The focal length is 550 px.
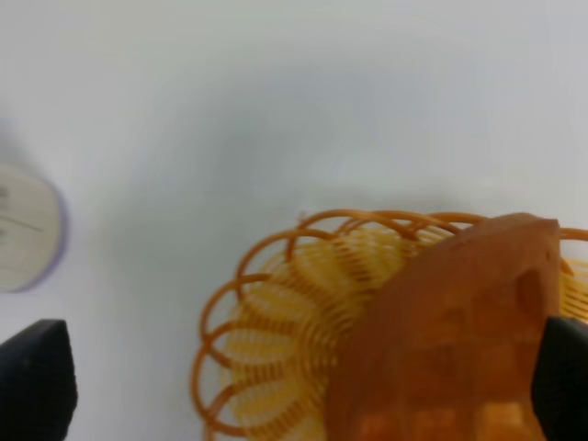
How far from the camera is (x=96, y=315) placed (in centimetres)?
28.7

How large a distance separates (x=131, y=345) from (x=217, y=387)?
2.02 inches

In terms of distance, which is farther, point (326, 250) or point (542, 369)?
point (326, 250)

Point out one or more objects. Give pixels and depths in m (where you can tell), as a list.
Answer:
- white can (28, 230): 0.285 m
- basket (239, 349)
- bakery (449, 340): 0.176 m

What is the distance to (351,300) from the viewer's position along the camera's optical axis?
0.766 feet

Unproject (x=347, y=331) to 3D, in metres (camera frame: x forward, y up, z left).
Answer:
(0.233, -0.045, -0.023)

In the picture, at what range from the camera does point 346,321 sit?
0.767 feet

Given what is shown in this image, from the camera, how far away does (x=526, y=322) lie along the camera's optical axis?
6.56 inches

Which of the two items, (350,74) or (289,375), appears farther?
(350,74)

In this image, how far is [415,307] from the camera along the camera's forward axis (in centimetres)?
17.1

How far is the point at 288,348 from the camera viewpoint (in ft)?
0.766

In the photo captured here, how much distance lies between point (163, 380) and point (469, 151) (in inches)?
7.06

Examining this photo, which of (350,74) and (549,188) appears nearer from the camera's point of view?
(549,188)

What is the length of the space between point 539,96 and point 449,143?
0.043 meters

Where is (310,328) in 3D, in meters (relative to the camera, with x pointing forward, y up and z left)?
(0.234, -0.044, -0.008)

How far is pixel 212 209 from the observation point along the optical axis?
283mm

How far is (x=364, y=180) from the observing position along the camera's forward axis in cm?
26.3

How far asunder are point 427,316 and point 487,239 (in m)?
0.030
